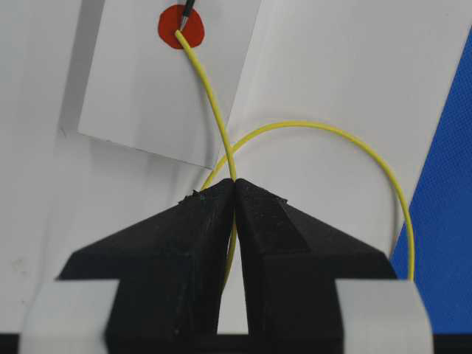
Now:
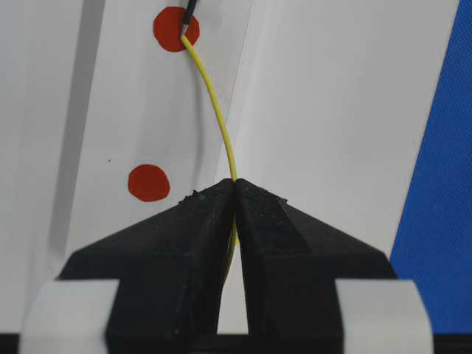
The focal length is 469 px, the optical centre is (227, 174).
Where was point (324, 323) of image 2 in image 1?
on the gripper
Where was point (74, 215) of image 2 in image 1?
[97, 59]
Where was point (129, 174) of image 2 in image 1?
[160, 15]
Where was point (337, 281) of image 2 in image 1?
on the gripper
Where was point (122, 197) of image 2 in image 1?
[151, 42]
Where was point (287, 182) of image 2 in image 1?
[325, 51]
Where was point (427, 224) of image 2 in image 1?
[466, 114]
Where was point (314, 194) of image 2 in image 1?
[353, 66]
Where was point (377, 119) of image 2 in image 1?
out of view
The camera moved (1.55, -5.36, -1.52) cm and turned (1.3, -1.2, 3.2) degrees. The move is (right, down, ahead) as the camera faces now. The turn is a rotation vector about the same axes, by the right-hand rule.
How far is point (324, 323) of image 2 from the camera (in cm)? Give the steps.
In image 1: it moves with the camera, so can't triangulate
Depth by eye ≈ 6.4 cm
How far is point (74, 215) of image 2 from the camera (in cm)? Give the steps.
In image 1: (97, 59)
Lens distortion: small
With the camera's turn undone = (97, 59) rotated by (-1.3, 1.2, -3.2) degrees = (102, 78)
Parallax in y = 78 - 215 = -137 px
Pixels from centre = 78 - 174 = -96 px
Depth = (focal length * move down - pixels from centre * move ahead) / parallax = (469 * (-5.36) - (-96) * (-1.52)) / (-137) = (-2513.84 - 145.92) / (-137) = -2659.76 / (-137) = 19.4 cm
